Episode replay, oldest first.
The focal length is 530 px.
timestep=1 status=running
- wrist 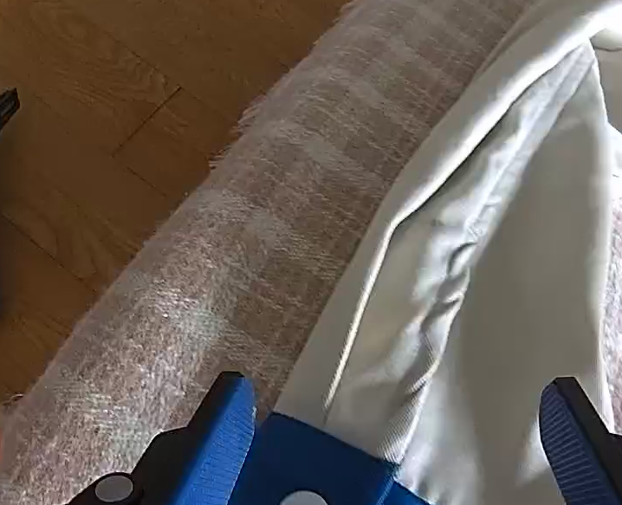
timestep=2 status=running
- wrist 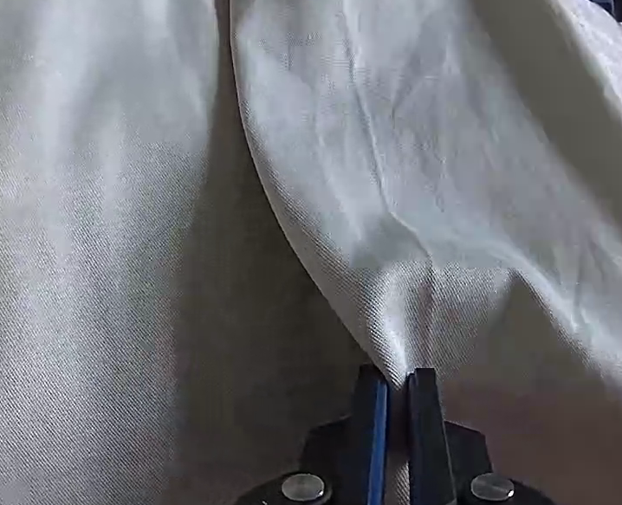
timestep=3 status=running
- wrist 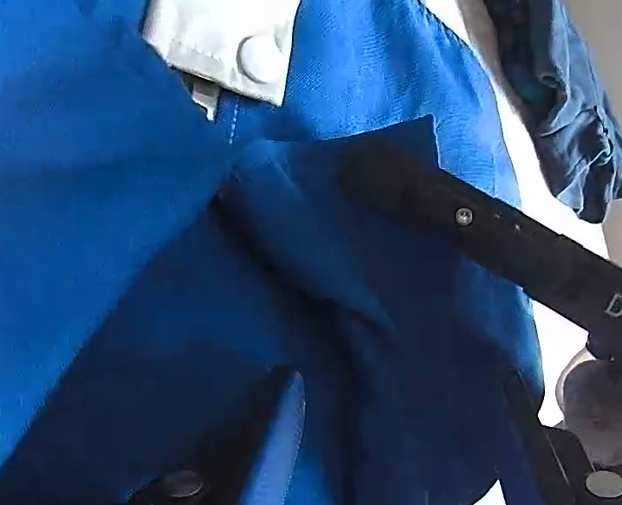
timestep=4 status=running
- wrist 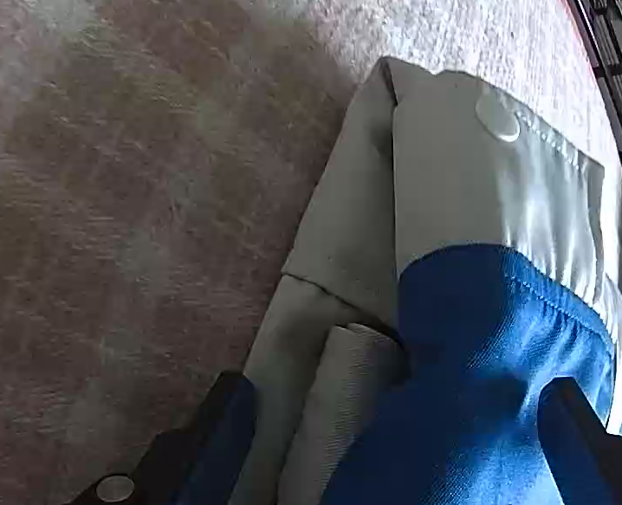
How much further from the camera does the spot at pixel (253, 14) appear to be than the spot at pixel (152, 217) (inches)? 0.9 in.
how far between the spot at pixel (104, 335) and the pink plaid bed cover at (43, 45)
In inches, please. 2.6 in.
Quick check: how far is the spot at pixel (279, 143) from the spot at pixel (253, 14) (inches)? 1.6 in.
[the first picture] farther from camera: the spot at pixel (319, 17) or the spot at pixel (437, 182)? The spot at pixel (319, 17).
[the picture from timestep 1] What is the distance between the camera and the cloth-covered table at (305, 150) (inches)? 7.3 in.
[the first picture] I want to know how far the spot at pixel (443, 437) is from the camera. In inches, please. 6.0 in.
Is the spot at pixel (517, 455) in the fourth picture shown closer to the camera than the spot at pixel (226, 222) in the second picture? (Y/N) Y.
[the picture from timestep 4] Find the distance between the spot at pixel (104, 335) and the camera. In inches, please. 4.5 in.
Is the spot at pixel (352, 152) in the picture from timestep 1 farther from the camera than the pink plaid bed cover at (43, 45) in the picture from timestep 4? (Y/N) Y.
